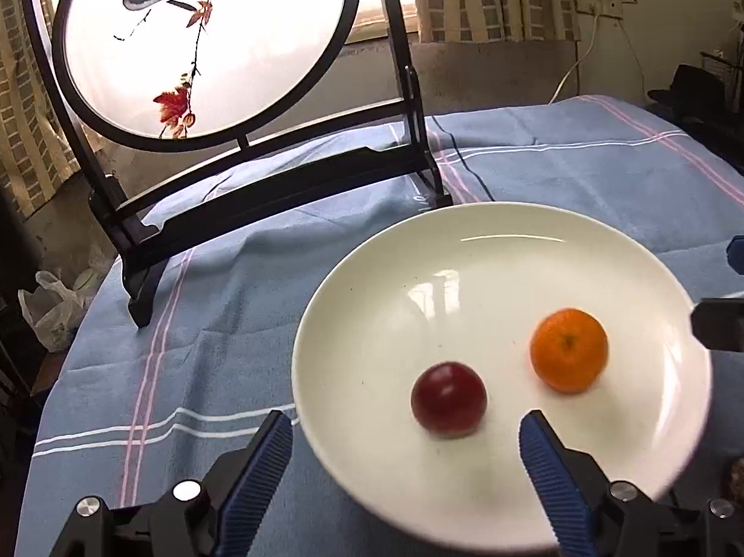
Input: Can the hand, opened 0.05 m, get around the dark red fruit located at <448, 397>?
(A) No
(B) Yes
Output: (B)
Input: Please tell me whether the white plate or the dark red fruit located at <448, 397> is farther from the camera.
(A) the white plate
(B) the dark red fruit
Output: (A)
